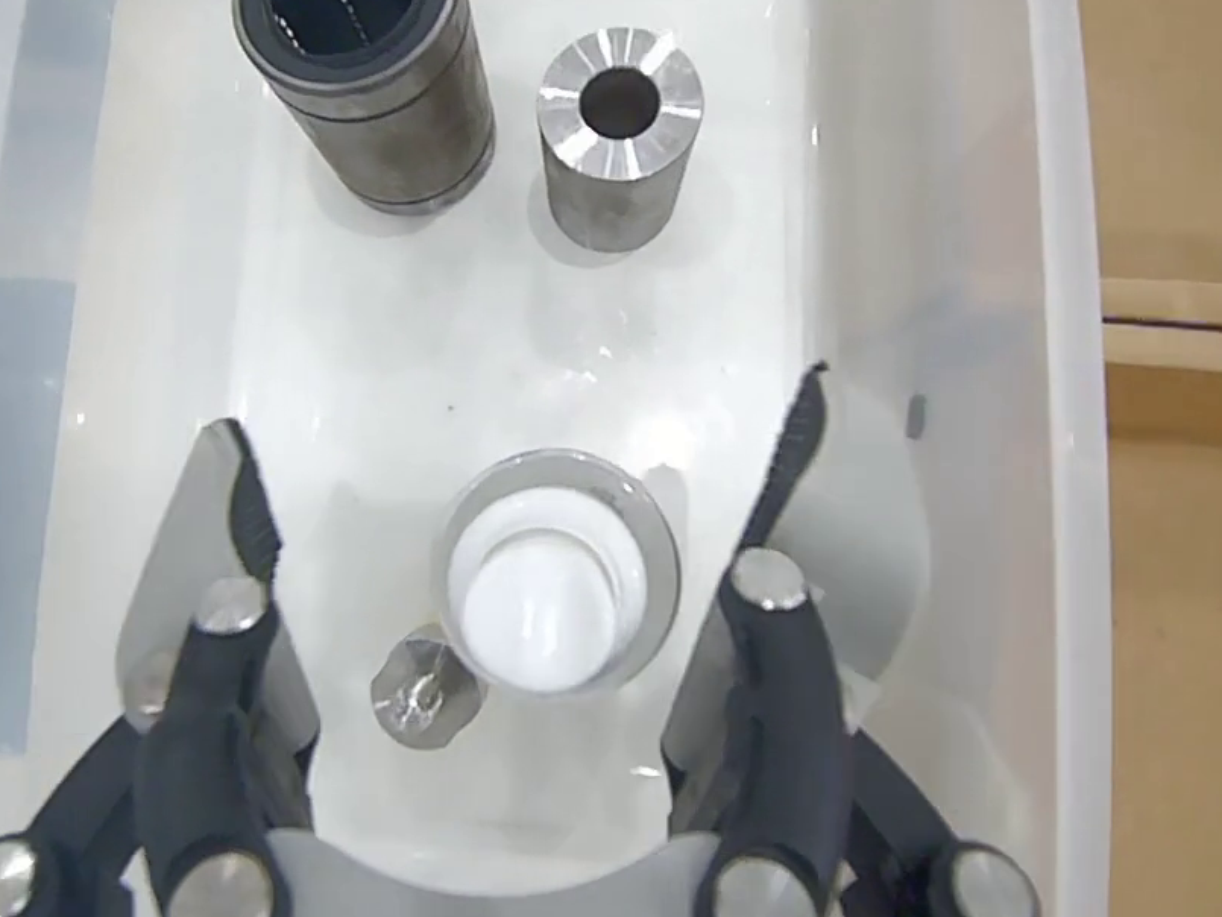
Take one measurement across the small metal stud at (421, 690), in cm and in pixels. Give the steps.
True size ≈ 2.4 cm
Edges: (391, 649), (454, 737)
Apparent size = √((454 − 391)² + (737 − 649)²) = 108 px
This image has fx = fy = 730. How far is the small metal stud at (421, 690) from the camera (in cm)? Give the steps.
Depth = focal length × true size ÷ apparent size = 730 × 2.4 ÷ 108 = 16.2 cm
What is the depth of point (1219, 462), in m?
0.19
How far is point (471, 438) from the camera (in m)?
0.21
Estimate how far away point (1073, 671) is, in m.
0.10
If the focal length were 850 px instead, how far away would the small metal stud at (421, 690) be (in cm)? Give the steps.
Depth = focal length × true size ÷ apparent size = 850 × 2.4 ÷ 108 = 18.9 cm
